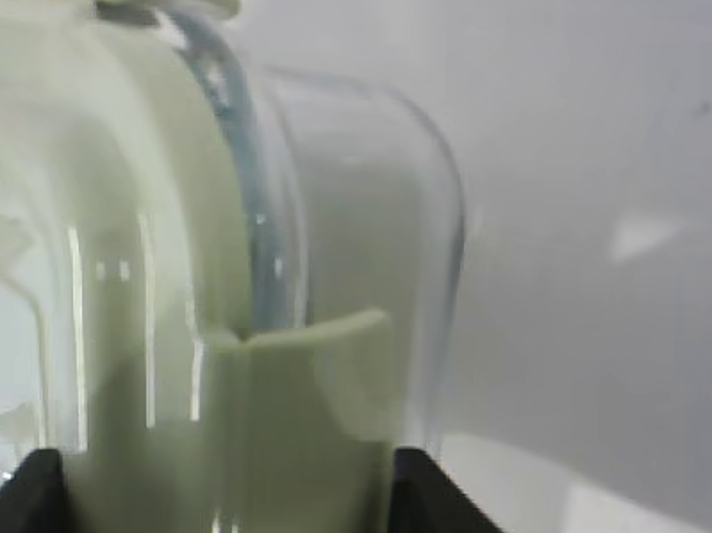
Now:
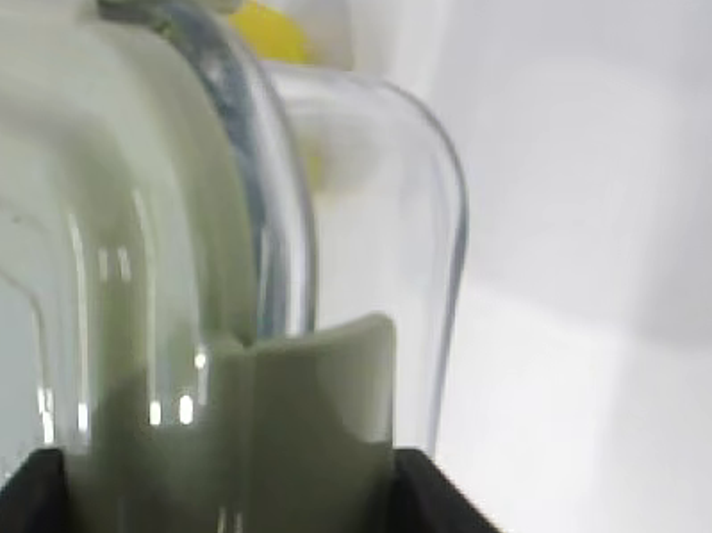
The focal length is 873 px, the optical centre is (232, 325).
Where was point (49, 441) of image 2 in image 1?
moved
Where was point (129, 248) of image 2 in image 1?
moved
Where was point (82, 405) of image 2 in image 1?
moved
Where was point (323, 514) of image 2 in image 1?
moved
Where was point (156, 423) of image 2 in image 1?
moved
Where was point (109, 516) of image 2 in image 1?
on the gripper
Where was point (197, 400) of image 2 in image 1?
moved
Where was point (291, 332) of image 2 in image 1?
moved
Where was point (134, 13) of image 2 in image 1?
moved
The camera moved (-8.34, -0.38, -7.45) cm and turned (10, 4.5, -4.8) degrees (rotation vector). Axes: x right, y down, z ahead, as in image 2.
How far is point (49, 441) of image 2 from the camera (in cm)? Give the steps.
In image 1: it moved, so can't triangulate
Estimated depth ≈ 11.5 cm
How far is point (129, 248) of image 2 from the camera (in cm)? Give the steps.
In image 1: it moved, so can't triangulate
Estimated depth ≈ 8.9 cm
